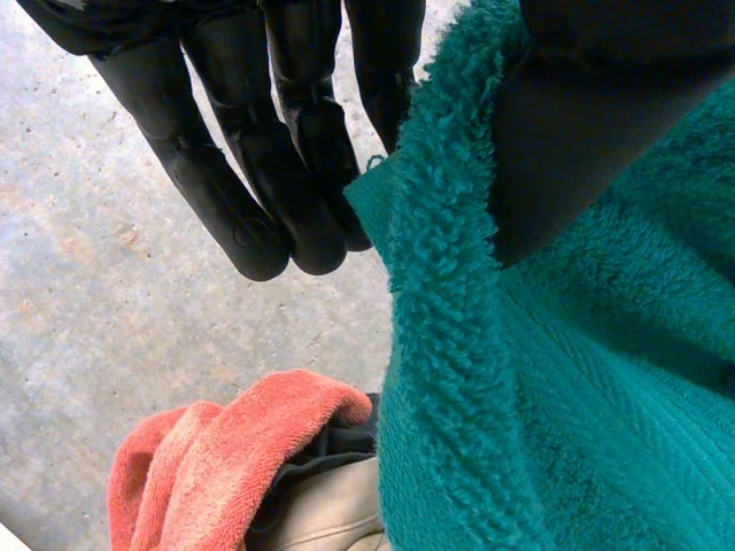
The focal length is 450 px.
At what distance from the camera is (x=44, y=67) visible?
54.3 cm

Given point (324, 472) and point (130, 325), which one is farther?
point (130, 325)

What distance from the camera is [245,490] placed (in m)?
0.25

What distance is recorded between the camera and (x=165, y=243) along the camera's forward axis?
584mm

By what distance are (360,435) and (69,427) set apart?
0.43m

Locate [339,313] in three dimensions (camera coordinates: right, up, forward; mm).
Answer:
(-42, -50, 651)

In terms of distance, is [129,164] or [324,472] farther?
[129,164]

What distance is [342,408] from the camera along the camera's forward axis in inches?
13.09

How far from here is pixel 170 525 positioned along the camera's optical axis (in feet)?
0.85

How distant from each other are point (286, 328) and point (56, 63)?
1.428 ft

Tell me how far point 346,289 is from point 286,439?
0.38m

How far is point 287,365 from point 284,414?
0.33m

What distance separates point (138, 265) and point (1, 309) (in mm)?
157

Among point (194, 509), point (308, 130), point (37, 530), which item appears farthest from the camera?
point (37, 530)

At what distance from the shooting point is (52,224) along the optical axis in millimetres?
546

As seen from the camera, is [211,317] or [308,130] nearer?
[308,130]

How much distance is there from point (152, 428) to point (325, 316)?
293mm

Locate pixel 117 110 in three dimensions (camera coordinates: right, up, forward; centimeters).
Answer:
(-32.0, 21.5, 57.0)

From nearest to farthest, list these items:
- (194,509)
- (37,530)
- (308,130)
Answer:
(308,130) → (194,509) → (37,530)

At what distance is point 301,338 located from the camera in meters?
0.63

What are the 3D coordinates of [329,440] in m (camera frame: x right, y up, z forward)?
(-0.028, -0.114, 0.318)

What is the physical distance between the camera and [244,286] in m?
0.61

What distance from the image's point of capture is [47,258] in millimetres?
545
